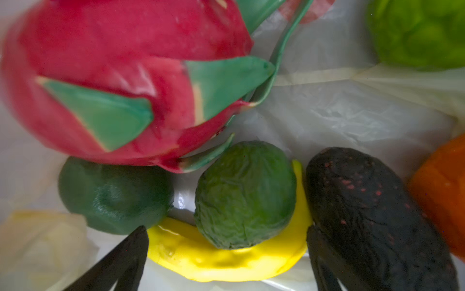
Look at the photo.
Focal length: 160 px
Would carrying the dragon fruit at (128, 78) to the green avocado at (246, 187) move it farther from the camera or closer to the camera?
farther
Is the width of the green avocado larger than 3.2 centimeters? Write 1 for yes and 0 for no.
1
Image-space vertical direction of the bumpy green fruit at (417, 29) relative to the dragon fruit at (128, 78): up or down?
up
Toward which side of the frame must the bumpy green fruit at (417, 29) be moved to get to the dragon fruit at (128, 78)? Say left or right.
left
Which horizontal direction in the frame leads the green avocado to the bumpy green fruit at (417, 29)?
right
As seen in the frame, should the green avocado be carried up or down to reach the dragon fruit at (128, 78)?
up
